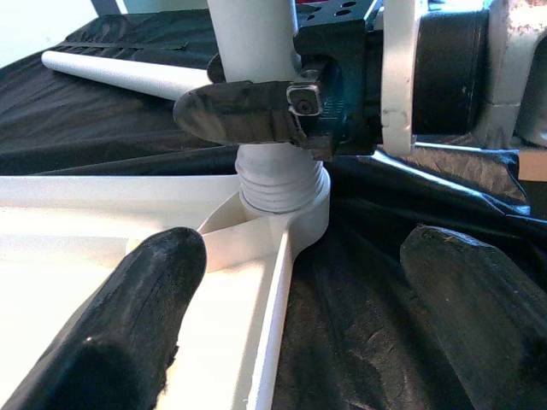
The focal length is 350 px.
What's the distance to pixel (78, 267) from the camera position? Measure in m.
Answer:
0.195 meters.
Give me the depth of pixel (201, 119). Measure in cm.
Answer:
13.1 centimeters.
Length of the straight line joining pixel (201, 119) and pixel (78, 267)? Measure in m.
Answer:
0.126 meters.
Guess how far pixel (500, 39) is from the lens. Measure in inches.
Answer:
3.8 inches.
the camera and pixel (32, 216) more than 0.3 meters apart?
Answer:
No.
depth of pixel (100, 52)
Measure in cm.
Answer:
45.1 centimeters.
